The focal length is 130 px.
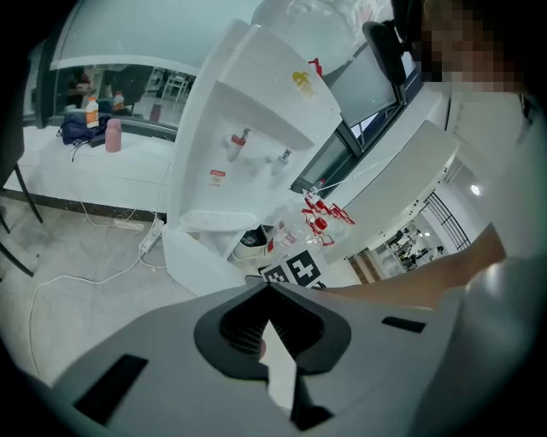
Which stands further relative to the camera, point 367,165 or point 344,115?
point 367,165

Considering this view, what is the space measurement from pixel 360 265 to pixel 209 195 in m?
2.104

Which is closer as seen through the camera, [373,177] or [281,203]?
[281,203]

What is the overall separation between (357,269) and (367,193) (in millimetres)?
1180

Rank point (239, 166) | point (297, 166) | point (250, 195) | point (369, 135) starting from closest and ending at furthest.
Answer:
point (239, 166) < point (297, 166) < point (250, 195) < point (369, 135)

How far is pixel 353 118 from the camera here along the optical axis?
99.5 cm

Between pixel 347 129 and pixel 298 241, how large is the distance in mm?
1032

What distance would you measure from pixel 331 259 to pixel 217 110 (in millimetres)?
1521

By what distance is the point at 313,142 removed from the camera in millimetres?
264

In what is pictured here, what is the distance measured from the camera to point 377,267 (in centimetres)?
167.0

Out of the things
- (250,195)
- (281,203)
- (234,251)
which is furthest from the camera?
(281,203)

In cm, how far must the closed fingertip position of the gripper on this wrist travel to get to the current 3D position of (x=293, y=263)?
9.4

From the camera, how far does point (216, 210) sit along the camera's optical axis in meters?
0.348

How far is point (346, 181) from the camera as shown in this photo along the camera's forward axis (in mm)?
1276

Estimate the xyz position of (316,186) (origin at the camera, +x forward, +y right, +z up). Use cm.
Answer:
(108.4, 39.8, 28.2)

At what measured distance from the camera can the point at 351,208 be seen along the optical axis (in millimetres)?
1211

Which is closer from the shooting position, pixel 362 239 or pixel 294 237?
pixel 294 237

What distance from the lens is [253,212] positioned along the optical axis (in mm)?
425

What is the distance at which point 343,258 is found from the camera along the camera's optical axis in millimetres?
1276

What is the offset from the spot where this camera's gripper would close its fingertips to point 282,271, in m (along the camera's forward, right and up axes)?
(0.083, 0.009, -0.031)

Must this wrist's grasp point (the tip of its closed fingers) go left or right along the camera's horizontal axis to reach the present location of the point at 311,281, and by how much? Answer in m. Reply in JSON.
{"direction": "right", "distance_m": 0.056}

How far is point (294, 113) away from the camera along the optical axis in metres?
0.191

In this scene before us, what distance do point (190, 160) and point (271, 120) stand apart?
164 millimetres

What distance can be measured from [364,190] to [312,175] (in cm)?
61.4

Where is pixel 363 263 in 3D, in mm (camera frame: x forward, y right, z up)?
(1740, 1470, -720)

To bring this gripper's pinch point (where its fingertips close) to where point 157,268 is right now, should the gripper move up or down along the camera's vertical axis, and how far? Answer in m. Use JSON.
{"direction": "down", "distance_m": 0.188}

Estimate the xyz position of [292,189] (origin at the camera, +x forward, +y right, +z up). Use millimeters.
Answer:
(1092, 184, 255)
